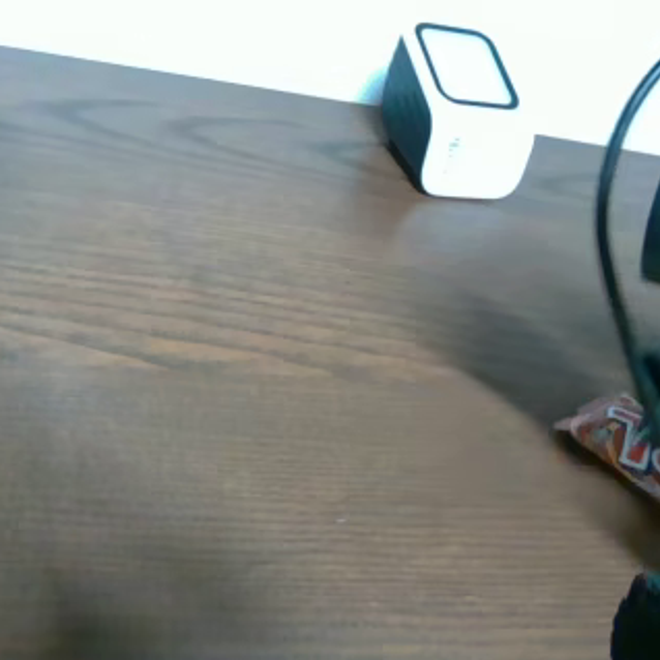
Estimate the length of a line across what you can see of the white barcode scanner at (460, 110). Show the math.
True span ≈ 10.9 cm
Endpoints: (383, 110), (522, 110)
Apparent span = 522 − 383 = 139 px
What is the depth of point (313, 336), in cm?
36.0
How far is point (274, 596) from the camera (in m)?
0.250
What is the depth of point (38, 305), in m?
0.333
